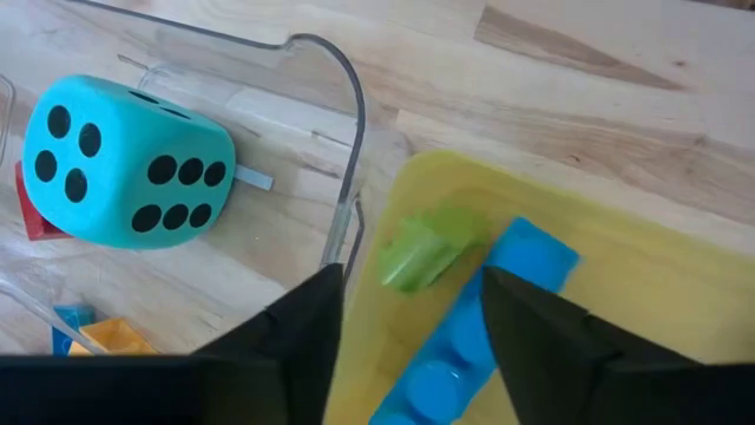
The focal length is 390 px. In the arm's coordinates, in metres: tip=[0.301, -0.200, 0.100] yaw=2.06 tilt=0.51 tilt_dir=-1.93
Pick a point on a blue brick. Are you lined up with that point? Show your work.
Blue brick: pixel (472, 331)
Spot straight below the gripper: (467, 251)
Offset right in the picture ≈ 0.010 m
Offset up in the picture ≈ -0.027 m
Picture right, in the arm's axes = (cos(yaw), sin(yaw)) = (cos(2.06), sin(2.06)) = (-0.470, 0.883)
Picture up, in the arm's axes = (-sin(yaw), cos(yaw)) = (-0.883, -0.470)
Move = offset right * picture right + offset up * picture up = 0.010 * (-0.470, 0.883) + (-0.027) * (-0.883, -0.470) = (0.019, 0.022) m
Goal = tip + move = (0.301, -0.200) + (0.019, 0.022) = (0.320, -0.178) m
Length of the move = sqrt(0.019^2 + 0.022^2) = 0.029 m
Lined up (within 0.02 m)? 0.029 >= 0.02, so no
